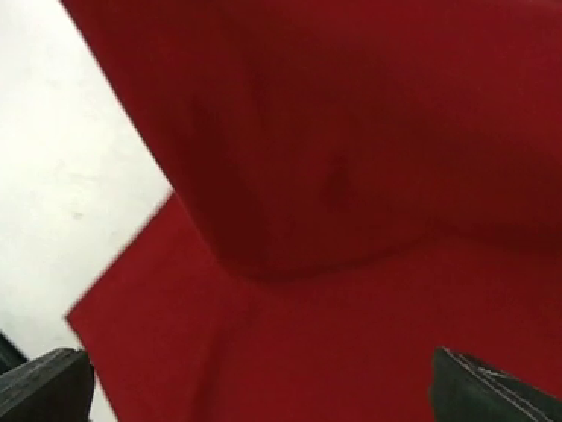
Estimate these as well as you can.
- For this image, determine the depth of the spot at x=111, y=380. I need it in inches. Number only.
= 17.7
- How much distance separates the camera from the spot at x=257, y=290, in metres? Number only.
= 0.388
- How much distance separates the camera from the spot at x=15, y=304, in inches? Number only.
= 21.2
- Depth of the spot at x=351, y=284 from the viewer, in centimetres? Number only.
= 35.1
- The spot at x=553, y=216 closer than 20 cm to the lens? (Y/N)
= N.
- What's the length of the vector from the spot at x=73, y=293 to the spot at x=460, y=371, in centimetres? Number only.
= 42.5
